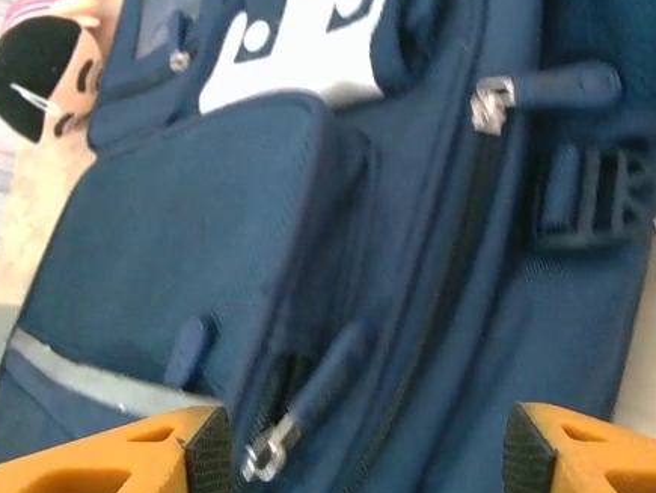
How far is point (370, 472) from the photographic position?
0.567 ft

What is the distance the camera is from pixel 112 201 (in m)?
0.282

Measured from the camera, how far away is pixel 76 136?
1.970 ft

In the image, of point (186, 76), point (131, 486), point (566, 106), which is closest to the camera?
point (131, 486)

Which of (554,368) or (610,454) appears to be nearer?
(610,454)

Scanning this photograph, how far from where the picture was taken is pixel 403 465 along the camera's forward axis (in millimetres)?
172

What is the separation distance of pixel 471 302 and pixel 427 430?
0.038 metres

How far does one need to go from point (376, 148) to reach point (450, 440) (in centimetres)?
9.2

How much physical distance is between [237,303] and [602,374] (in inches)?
4.18

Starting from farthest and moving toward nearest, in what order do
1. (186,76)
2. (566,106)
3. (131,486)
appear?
(186,76) → (566,106) → (131,486)

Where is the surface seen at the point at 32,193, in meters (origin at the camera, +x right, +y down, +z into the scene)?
(-0.317, -0.058, 0.655)

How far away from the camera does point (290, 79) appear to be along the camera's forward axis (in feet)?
0.754

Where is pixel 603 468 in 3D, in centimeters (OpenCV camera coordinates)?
(3.3, 2.6, 7.0)

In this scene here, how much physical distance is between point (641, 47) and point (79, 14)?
0.541 meters

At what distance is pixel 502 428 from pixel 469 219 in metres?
0.060

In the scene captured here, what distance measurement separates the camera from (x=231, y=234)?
0.188m

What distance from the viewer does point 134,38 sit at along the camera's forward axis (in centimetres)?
37.3

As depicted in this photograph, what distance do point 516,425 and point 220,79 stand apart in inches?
8.80

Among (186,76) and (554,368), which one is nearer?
(554,368)

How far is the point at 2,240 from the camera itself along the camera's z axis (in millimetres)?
695

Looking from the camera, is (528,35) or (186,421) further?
(528,35)

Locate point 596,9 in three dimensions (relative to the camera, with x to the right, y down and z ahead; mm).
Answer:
(84, -74, 177)

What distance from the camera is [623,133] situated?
16.3cm
